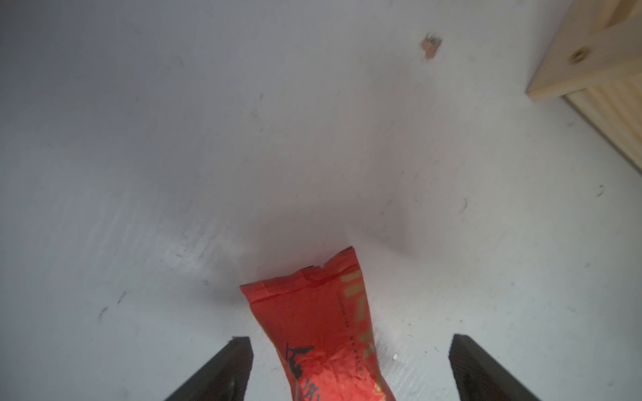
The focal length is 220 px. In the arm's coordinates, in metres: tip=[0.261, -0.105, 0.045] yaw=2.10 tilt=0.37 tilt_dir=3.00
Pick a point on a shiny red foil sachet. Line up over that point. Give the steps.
Shiny red foil sachet: pixel (312, 323)
Spot straight below the gripper: (333, 321)
Offset right in the picture ≈ -0.009 m
Offset up in the picture ≈ 0.000 m
Picture right, in the arm's axes = (cos(yaw), sin(yaw)) = (cos(2.10), sin(2.10)) = (-0.505, 0.863)
Picture up, in the arm's axes = (-sin(yaw), cos(yaw)) = (-0.863, -0.505)
Move = offset right × picture right + offset up × picture up = -0.009 × (-0.505, 0.863) + 0.000 × (-0.863, -0.505) = (0.005, -0.008) m
Target = tip + move = (0.261, -0.105) + (0.005, -0.008) = (0.266, -0.113) m
Length of the move = √(0.005² + (-0.008)²) = 0.009 m
Lined up before the move (within 0.02 m)? 0.009 < 0.02, so yes
